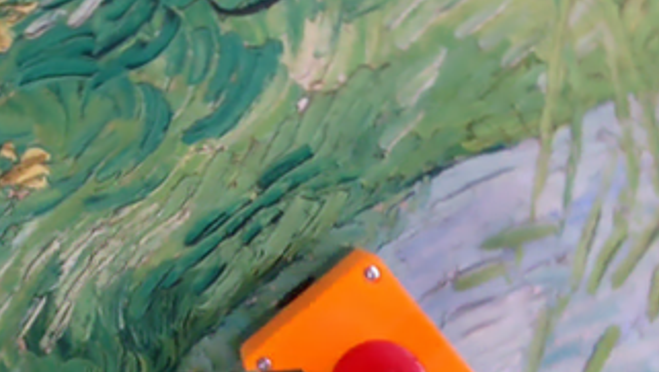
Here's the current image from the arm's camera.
**Distance from point (x=368, y=21) to point (x=582, y=370)? Report lengths in millimetres. Format: JSON**
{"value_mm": 199}

**Depth to point (x=421, y=146), please. Report lengths in millimetres. Format: JSON**
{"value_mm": 458}

**Is point (x=378, y=282) less than 200 millimeters away from where the picture was taken? Format: JSON**
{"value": false}

**From this vantage point, how far off is point (x=582, y=370)? Report lengths in millimetres. Format: JSON**
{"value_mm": 470}

**Depth to point (x=56, y=116), please. Report lengths in millimetres. Format: JSON**
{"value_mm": 431}

